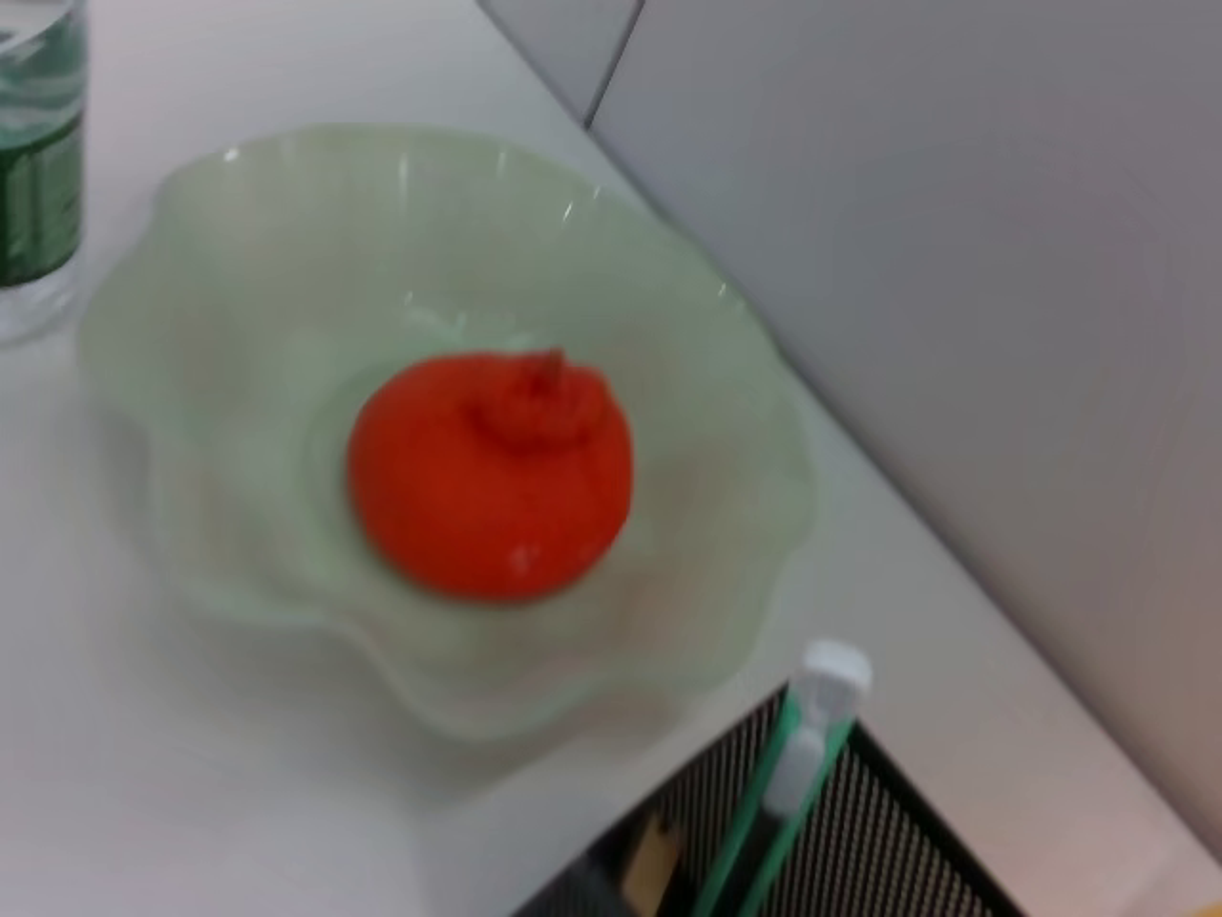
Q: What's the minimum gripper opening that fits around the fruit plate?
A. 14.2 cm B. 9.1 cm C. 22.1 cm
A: C
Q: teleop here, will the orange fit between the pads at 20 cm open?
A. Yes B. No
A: A
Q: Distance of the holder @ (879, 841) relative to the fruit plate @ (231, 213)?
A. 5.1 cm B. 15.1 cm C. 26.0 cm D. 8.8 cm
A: C
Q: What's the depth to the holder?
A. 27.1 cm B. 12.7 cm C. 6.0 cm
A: A
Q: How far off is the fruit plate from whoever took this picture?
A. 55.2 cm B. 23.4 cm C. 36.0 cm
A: C
